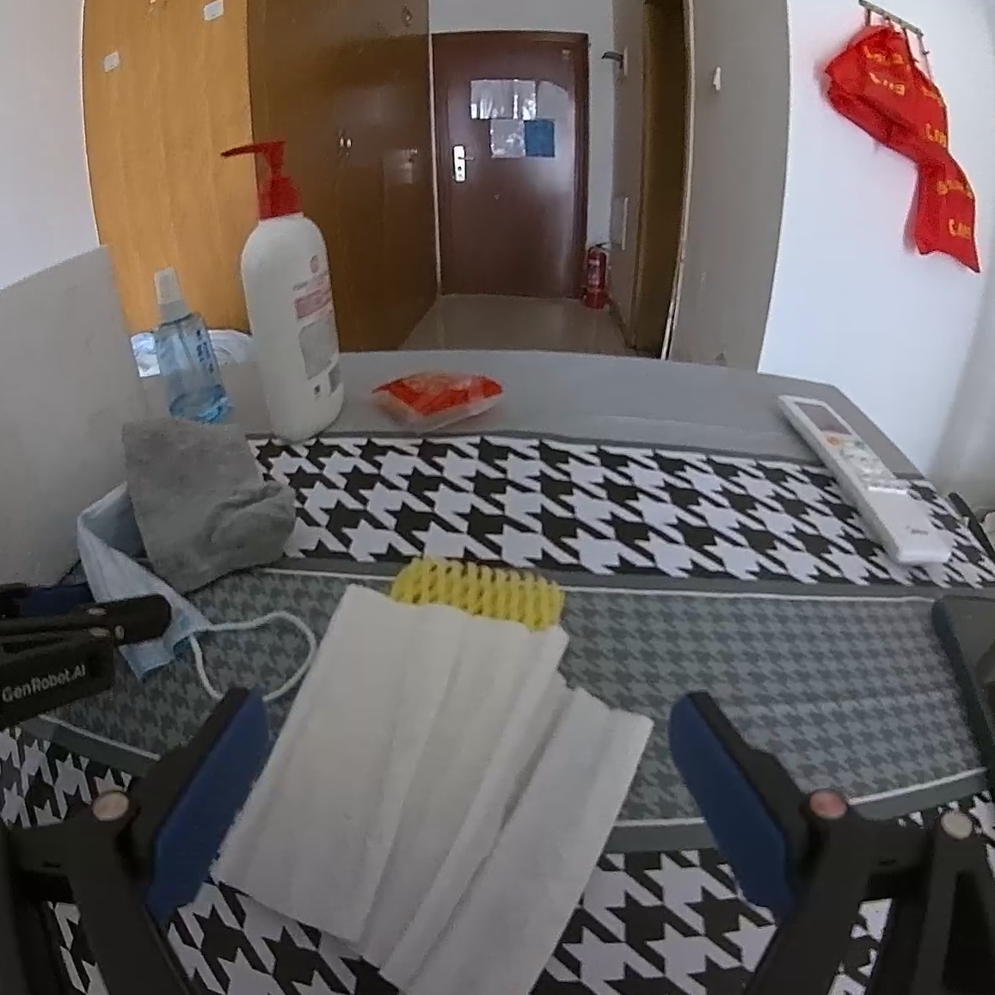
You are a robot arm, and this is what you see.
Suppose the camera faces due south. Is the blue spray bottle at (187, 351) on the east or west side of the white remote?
East.
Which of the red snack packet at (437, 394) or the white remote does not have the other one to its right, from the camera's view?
The white remote.
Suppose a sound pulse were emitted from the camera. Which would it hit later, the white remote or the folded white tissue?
The white remote.
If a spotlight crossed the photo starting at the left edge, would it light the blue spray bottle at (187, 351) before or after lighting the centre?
Before.
